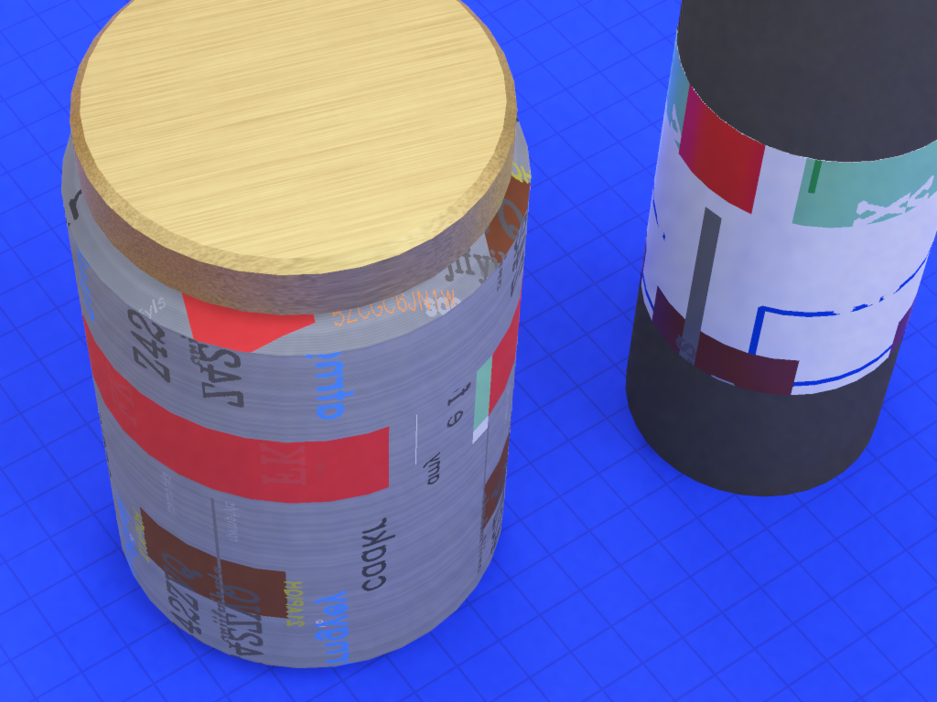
Operator: what depth is the jar near column 301, row 311 at
Measure in millimetres. A rough figure will do.
Robot: 389 millimeters
Operator: I need to know if the spot at pixel column 404, row 505 is closer than 300 millimeters to the camera.
Robot: no
Operator: Which of the spot at pixel column 220, row 560 or the spot at pixel column 330, row 213 is the shorter distance from the camera?
Robot: the spot at pixel column 330, row 213
Operator: How far apart, point to point, are the spot at pixel column 735, row 558 and the jar near column 301, row 311 in millimetres? A rough figure will do.
Robot: 158 millimeters
